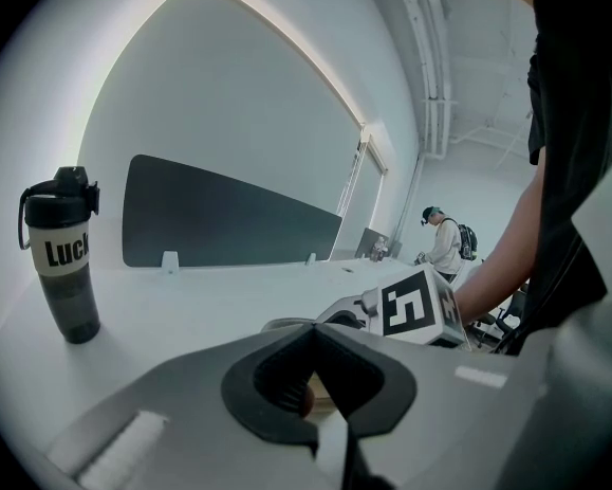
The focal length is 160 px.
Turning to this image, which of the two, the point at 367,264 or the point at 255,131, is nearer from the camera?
the point at 255,131

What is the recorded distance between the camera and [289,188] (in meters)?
0.741

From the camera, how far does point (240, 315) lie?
0.939 feet

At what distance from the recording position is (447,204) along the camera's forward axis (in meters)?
2.227

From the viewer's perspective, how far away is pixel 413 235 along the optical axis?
2.568 m

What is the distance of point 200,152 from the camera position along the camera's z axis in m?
0.417

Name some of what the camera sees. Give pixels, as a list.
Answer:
- black bottle [65,256]

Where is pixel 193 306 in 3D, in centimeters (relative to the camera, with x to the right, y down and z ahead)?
(-21.5, 11.5, 26.1)

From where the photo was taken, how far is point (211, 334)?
0.220 metres

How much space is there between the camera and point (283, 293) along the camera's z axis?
0.417 m

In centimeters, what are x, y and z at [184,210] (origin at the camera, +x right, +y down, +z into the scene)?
(-26.7, -7.7, 30.4)

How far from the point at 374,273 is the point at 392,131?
1.215 meters

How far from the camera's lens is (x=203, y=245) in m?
0.364

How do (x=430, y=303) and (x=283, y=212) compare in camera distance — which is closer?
(x=430, y=303)

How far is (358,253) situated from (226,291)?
977mm

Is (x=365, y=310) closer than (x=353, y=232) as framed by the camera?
Yes

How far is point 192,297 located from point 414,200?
338.8 cm

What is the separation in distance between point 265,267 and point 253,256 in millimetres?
70
